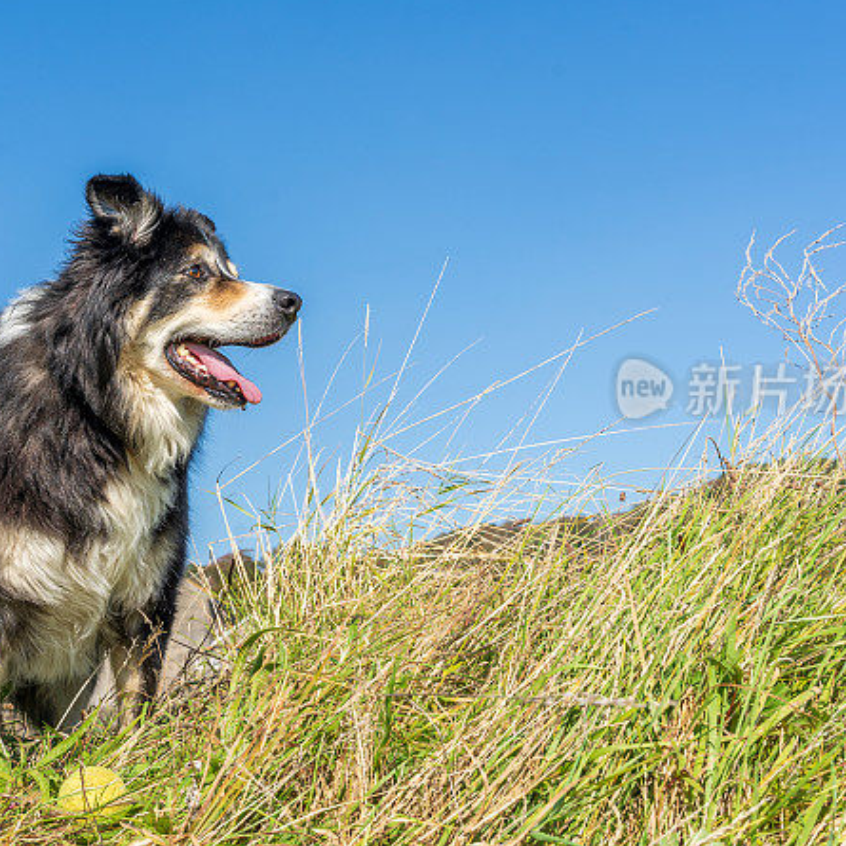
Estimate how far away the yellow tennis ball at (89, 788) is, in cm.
298.8
